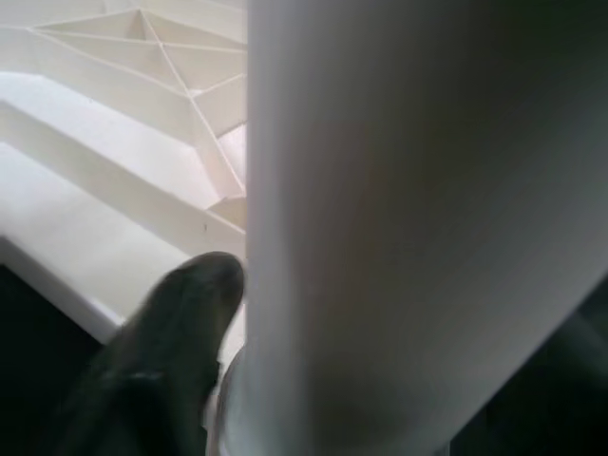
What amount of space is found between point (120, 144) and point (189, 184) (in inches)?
2.18

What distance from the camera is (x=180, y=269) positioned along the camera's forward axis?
7.7 centimetres

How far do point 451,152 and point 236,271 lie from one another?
0.162 feet

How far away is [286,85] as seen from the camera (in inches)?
2.04

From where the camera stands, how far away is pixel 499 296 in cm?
5.6

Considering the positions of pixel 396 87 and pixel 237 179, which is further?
pixel 237 179

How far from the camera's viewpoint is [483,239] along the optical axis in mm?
51

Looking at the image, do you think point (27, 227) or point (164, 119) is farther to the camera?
point (164, 119)

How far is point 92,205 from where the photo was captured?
177 mm

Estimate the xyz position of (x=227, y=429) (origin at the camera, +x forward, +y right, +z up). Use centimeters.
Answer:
(7.8, -1.6, -4.2)

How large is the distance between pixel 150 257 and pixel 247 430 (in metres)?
0.102

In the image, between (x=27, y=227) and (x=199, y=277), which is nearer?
(x=199, y=277)

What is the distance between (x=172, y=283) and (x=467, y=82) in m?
0.058

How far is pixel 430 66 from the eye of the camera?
0.043m

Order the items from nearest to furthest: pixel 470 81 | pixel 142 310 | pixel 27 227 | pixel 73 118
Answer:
pixel 470 81, pixel 142 310, pixel 27 227, pixel 73 118

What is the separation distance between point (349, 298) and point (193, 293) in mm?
30

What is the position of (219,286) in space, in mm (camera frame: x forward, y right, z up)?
(74, -16, -12)

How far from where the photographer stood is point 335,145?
50mm

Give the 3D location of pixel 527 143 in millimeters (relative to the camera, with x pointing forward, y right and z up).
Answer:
(45, 26, 9)

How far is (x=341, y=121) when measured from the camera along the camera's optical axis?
49mm

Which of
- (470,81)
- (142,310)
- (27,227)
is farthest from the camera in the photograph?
(27,227)

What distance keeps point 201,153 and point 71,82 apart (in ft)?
0.409

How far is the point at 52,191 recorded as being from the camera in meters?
0.181
